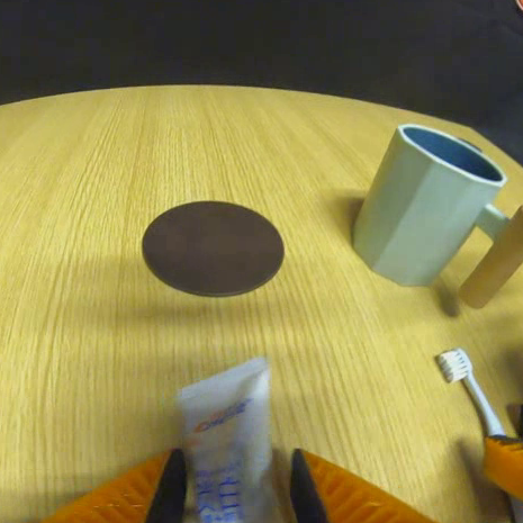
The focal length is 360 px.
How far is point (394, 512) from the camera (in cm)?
8.9
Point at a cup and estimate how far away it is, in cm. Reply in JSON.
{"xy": [439, 182], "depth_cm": 18.2}
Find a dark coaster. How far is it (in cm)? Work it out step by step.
Position in the image: (214, 250)
Opposite edges: (143, 249), (283, 249)
Size in pixels = 283 - 143 = 140 px
Actual size ≈ 10.0 cm
Distance from the camera = focal length · actual size / size in pixels = 360 · 10.0 / 140 = 25.7 cm
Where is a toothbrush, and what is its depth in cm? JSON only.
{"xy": [453, 362], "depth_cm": 20.8}
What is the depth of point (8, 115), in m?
0.396
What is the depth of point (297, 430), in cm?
17.6
